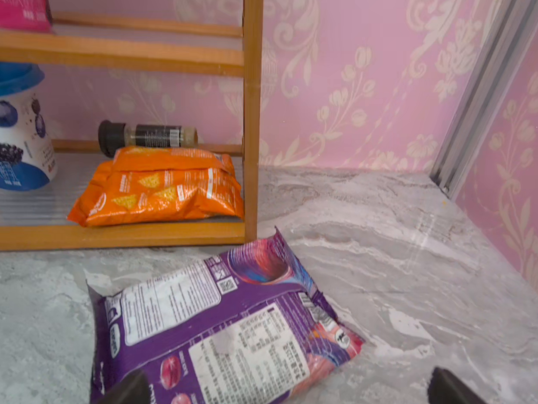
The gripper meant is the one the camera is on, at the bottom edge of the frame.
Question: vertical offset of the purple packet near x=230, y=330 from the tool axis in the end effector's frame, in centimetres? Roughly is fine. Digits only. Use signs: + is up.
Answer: -5

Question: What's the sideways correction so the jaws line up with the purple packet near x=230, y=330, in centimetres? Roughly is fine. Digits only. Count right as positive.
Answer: -4

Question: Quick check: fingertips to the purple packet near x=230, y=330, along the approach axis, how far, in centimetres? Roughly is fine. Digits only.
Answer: 7

